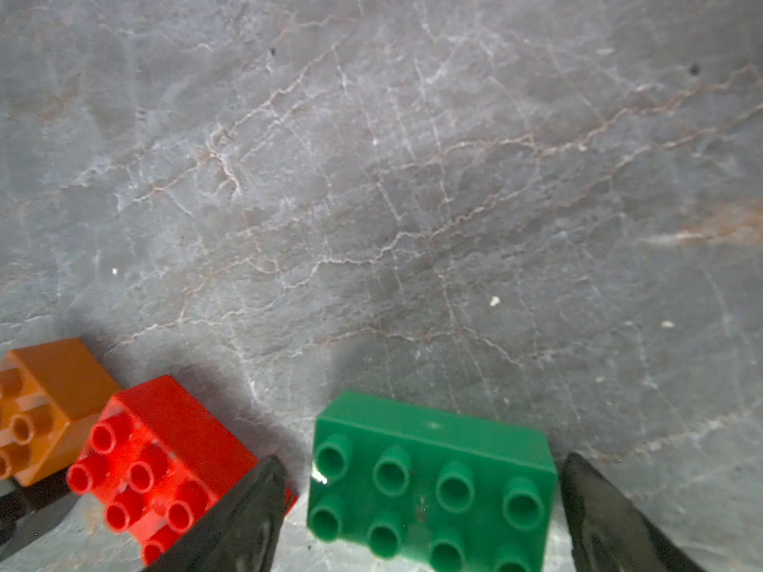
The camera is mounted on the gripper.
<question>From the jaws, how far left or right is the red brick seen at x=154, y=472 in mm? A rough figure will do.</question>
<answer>left: 81mm</answer>
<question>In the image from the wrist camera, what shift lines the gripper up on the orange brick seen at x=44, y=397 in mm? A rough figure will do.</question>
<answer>left: 124mm and up: 8mm</answer>
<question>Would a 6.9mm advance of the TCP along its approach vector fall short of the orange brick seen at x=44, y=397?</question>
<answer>yes</answer>
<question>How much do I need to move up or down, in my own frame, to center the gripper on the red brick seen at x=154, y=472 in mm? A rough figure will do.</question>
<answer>down: 4mm</answer>
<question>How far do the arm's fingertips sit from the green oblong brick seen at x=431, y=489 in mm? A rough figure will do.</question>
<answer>approx. 12mm</answer>
